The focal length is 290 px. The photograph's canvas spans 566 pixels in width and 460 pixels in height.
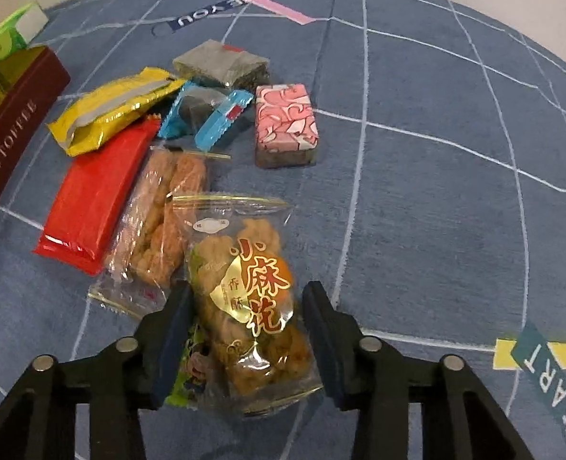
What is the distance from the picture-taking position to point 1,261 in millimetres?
143

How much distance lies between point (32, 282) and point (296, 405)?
0.579 feet

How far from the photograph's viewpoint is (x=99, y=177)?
0.495 feet

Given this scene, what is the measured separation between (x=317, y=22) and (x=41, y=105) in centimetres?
27.5

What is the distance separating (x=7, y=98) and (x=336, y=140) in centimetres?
27.0

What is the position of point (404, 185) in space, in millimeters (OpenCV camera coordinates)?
(71, -25, 160)

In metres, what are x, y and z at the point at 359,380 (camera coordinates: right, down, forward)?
(0.022, 0.040, 0.070)

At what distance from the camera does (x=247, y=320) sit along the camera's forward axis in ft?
0.340

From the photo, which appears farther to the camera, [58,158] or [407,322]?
[58,158]

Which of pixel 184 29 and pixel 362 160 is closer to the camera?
pixel 362 160

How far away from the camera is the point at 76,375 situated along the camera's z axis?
0.198 feet

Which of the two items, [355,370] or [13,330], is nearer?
[355,370]

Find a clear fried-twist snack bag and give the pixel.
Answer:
(248,295)

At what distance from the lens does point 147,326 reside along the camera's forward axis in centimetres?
8.2

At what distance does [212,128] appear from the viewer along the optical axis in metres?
0.154

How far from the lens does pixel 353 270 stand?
14.3cm

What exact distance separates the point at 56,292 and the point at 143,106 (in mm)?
133

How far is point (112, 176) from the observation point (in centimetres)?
15.1
